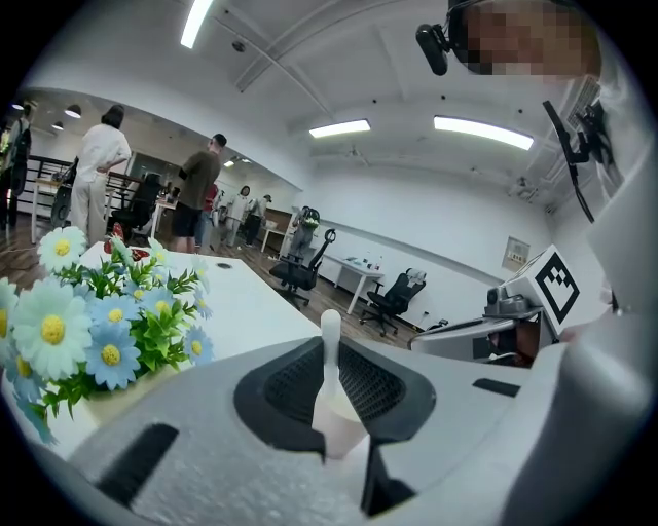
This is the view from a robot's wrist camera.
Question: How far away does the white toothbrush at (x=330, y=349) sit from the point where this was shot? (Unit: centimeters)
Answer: 9.8 centimeters

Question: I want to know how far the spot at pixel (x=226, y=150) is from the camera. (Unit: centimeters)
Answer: 260.5 centimeters

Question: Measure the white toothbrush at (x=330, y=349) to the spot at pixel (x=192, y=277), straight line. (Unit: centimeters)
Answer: 12.5 centimeters

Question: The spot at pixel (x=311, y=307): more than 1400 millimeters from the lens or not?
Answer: Yes

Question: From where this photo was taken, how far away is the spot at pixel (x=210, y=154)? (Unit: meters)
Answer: 1.164 meters

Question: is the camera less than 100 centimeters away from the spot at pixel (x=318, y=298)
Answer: No

